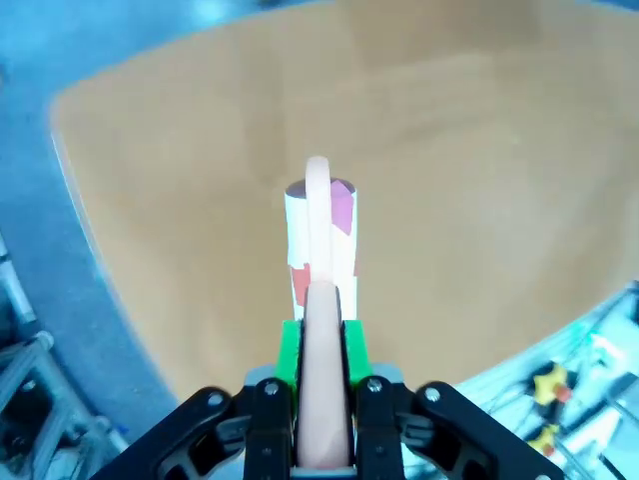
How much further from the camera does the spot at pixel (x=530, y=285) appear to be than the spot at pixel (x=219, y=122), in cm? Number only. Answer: 15.7
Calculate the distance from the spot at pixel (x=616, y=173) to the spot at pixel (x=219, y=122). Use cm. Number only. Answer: 68.9
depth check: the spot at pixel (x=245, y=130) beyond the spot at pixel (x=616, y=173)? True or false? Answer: False
